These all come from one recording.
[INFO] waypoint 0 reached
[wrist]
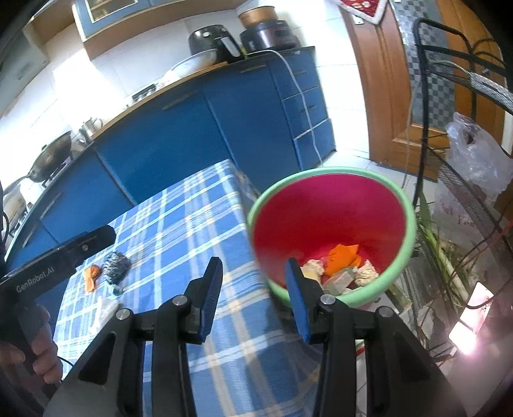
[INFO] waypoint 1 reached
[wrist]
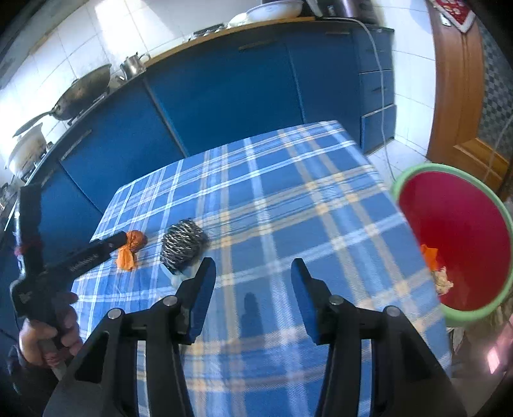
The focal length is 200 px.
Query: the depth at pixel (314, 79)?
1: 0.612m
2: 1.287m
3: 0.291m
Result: 1
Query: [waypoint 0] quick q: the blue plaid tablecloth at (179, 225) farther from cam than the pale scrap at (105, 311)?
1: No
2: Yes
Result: 2
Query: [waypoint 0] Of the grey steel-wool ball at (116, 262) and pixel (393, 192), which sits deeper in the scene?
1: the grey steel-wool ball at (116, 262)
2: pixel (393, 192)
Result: 1
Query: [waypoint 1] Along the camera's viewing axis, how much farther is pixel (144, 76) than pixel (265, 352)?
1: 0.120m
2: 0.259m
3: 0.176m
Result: 2
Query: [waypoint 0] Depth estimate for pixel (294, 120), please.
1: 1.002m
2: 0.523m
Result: 1
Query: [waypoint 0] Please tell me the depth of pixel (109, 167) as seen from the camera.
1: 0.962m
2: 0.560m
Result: 2
